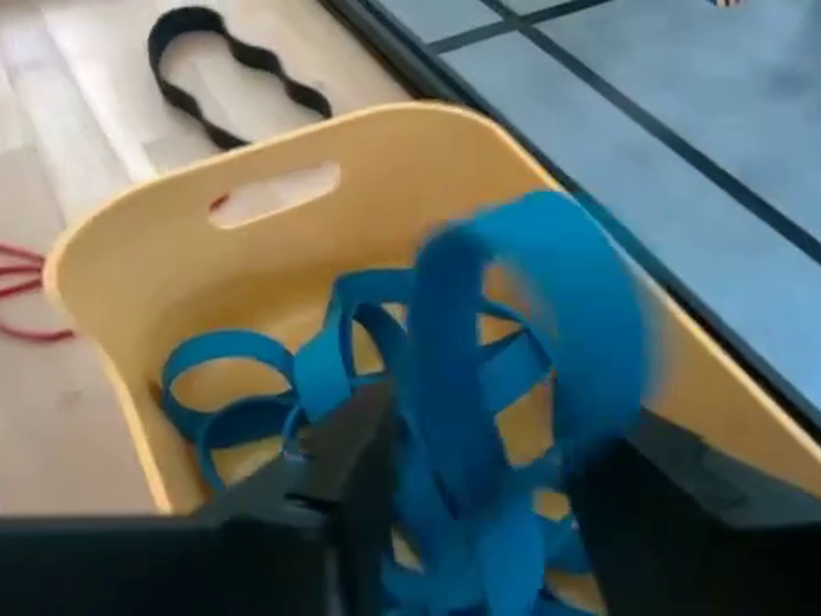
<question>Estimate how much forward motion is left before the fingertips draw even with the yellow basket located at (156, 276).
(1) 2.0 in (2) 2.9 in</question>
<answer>(2)</answer>
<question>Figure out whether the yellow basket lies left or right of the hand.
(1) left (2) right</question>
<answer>(1)</answer>
